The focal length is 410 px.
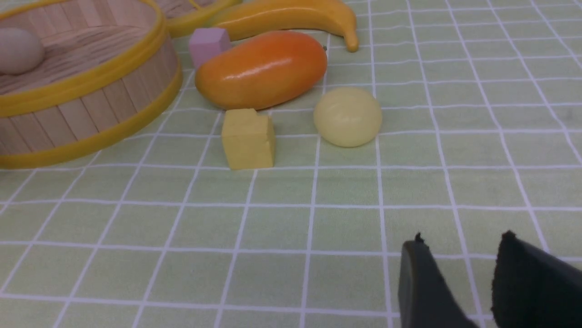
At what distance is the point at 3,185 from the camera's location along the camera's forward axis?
35.0cm

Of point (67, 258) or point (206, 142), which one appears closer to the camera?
point (67, 258)

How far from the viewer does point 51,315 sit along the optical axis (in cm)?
25.4

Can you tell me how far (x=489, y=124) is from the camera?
34.1 centimetres

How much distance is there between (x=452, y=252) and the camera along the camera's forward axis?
0.839ft

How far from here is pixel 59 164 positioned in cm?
36.2

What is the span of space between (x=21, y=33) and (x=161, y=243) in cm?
29.7

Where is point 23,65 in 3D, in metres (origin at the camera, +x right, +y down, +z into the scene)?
(-0.282, -0.108, 0.423)

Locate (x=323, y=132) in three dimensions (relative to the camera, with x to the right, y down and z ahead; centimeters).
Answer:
(2.0, -3.2, 33.3)

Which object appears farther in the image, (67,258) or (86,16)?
(86,16)

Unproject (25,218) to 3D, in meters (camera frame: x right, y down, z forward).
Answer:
(-0.211, 0.036, 0.319)

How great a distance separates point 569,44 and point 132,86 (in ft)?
1.401

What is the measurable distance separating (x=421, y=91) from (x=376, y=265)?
197 mm

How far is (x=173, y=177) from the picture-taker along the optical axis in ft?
1.093

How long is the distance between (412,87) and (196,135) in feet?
0.678

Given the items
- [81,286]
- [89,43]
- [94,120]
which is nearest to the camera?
[81,286]

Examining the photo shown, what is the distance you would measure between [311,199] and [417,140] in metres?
0.104

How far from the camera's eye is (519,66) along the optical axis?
398 mm

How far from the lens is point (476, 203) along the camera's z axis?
282 millimetres

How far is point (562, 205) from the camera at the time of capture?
0.895 feet

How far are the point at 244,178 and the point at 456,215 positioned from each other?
0.158 metres

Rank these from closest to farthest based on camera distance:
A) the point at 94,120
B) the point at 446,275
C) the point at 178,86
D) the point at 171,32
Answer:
the point at 446,275 < the point at 94,120 < the point at 178,86 < the point at 171,32

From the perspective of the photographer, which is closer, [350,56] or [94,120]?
[94,120]
